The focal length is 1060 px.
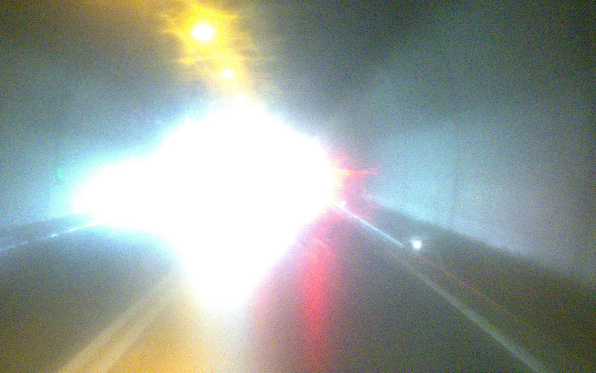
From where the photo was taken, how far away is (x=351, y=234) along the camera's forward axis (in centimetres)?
2587

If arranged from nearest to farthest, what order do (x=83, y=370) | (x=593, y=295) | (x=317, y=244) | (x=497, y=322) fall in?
(x=83, y=370) < (x=497, y=322) < (x=593, y=295) < (x=317, y=244)

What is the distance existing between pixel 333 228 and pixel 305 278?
1366mm

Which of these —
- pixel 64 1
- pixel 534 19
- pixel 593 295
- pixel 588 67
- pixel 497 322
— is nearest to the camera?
pixel 497 322

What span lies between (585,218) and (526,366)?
211 inches

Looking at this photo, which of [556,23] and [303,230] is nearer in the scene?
[556,23]

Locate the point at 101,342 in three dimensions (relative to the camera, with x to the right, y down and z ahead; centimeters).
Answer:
(-169, 138, 929)

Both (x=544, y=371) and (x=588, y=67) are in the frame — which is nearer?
(x=544, y=371)

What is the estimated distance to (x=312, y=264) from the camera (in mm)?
25797

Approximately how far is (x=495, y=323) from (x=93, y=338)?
393cm

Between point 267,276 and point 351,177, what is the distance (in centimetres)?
315

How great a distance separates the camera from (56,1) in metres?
21.3

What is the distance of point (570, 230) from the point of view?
13.7 meters

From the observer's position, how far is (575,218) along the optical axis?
13.9 metres

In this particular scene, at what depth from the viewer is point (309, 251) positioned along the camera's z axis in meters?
25.8

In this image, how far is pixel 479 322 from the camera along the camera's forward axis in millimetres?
10737

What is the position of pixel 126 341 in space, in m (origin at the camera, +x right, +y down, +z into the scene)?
(-1.48, 1.38, 9.30)

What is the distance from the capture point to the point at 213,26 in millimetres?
25701

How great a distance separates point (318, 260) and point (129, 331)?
16.0 meters

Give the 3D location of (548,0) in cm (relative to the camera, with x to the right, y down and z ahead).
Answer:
(333, -239, 1405)

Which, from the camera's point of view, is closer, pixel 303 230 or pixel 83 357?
pixel 83 357

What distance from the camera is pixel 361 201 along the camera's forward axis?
25.8 metres

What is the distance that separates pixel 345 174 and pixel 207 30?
15.7 feet
